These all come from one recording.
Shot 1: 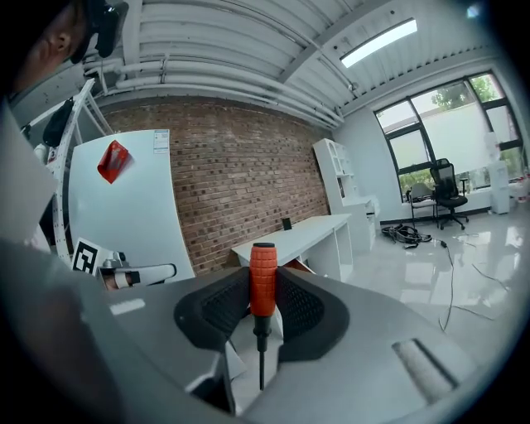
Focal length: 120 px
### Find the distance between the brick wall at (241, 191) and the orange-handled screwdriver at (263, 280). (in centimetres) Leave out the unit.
124.6

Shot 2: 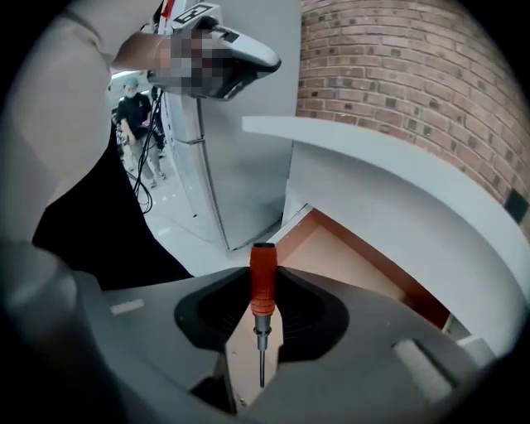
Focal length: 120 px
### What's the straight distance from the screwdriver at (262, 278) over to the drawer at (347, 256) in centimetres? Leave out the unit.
20.4

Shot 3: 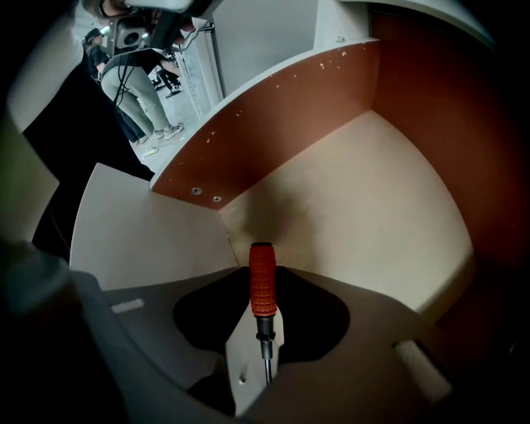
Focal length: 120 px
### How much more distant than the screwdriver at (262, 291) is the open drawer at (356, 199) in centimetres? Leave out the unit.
2.3

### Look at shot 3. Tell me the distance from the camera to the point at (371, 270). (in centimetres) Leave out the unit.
10.3

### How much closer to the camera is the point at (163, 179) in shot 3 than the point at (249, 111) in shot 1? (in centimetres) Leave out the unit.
139.2

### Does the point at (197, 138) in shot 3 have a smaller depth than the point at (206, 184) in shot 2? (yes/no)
yes

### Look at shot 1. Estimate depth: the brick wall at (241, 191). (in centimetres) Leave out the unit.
129.5

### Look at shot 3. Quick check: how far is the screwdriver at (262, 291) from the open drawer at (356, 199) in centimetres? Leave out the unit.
13.1

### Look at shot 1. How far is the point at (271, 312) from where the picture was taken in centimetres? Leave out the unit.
9.7

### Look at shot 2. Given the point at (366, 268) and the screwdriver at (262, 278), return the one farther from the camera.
point at (366, 268)

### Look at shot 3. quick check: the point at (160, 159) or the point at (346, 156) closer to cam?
point at (346, 156)

